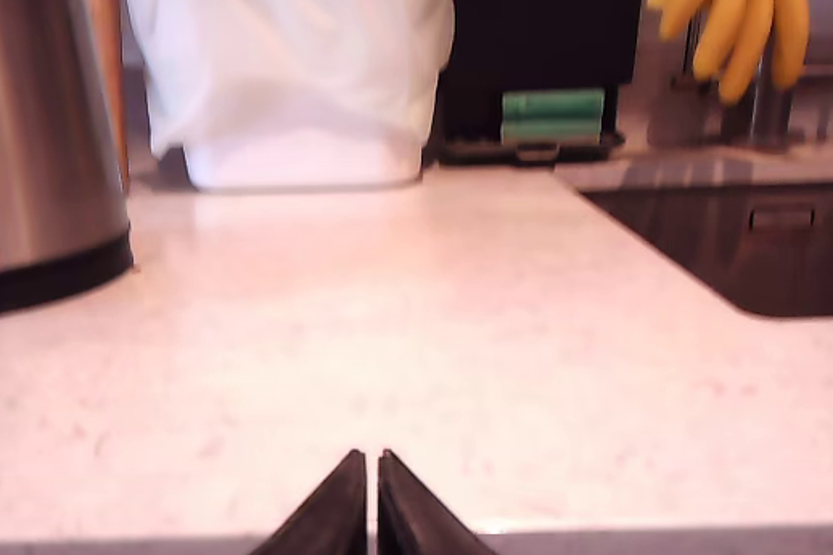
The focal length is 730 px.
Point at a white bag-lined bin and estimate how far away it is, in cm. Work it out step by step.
Position in the image: (293, 60)
Edge pixels: (143, 59), (447, 59)
Size in the image = 447 - 143 = 304 px
Physical size ~ 25.2 cm
Distance from the camera = focal length * physical size / size in the image = 730 * 25.2 / 304 = 60.5 cm
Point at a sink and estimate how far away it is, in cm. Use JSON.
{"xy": [767, 243], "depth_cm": 74.9}
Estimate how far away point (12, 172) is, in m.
0.331
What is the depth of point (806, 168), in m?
0.720
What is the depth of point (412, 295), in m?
0.347
